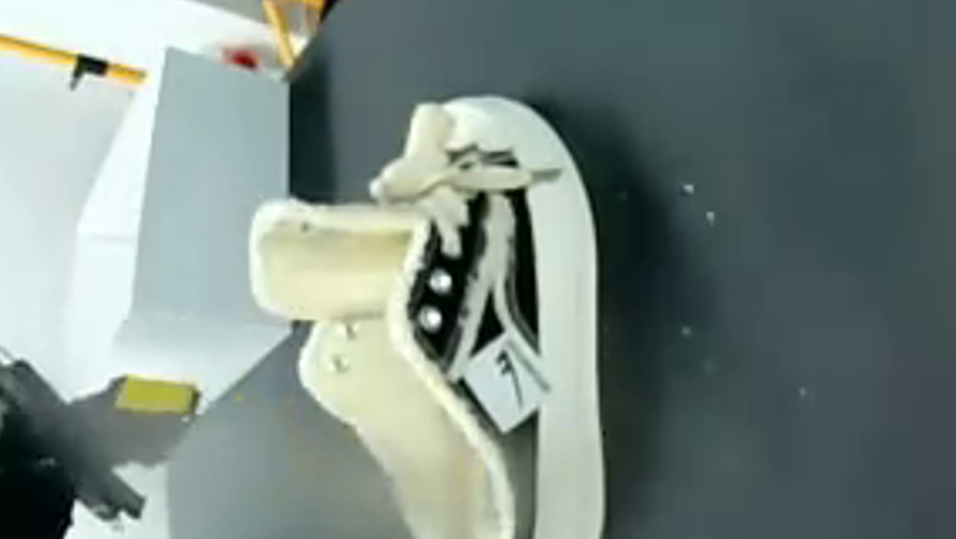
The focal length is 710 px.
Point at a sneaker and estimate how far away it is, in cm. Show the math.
Position in the image: (459, 358)
Opposite edges: (377, 176), (601, 528)
Apparent span = sqrt((601 - 377)^2 + (528 - 176)^2) = 417 px
Actual span: about 18.8 cm
Distance from the camera = focal length * actual span / apparent span = 710 * 18.8 / 417 = 32.0 cm
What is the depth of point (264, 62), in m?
2.306
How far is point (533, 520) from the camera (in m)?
0.296
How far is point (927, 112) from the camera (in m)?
0.210
